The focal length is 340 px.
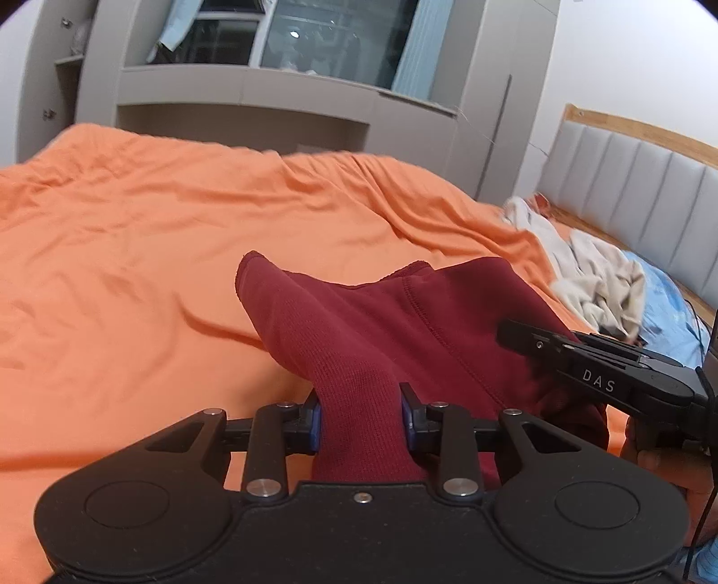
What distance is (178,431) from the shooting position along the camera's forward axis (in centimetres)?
8.1

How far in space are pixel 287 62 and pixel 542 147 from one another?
1.83 meters

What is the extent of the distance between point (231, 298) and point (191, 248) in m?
0.17

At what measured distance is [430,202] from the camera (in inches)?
31.39

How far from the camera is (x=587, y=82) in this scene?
1.22 meters

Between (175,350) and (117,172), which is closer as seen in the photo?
(175,350)

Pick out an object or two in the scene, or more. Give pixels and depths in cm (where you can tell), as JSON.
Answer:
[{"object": "grey padded headboard", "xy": [637, 180], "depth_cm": 86.6}, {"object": "dark red garment", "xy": [404, 328]}, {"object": "orange bed sheet", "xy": [135, 252], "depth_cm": 44.1}]

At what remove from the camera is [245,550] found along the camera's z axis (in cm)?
4.2

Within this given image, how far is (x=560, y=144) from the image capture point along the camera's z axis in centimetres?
122.6

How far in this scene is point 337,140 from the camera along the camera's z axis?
5.492 feet

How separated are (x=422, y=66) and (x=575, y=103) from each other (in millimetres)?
1003

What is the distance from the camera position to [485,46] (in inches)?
53.61

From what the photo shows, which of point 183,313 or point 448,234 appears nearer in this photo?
point 183,313

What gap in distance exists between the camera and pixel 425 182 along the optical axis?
2.676 feet

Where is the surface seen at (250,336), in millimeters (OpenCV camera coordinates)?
(-120, 29, 344)

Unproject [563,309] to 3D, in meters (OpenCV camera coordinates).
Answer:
(0.390, 0.000, 0.573)

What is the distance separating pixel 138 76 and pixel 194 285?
1576 millimetres

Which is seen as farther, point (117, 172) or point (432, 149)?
point (432, 149)
